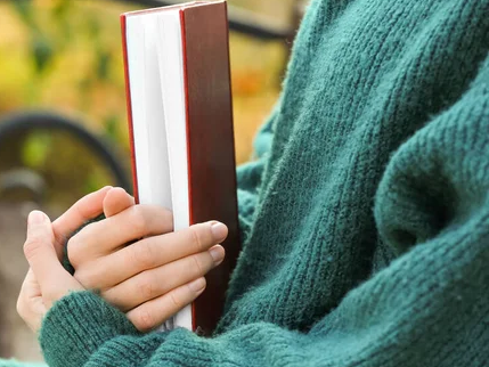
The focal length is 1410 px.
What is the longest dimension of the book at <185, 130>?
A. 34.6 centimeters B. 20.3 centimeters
B.

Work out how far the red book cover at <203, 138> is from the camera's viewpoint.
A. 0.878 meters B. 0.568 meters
A.

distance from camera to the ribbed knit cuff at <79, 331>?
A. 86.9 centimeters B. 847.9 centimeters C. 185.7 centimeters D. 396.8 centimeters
A.

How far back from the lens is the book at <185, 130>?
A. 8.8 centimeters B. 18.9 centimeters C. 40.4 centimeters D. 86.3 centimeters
D.

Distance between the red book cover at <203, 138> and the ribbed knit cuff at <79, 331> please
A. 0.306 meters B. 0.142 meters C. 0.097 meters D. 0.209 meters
B.

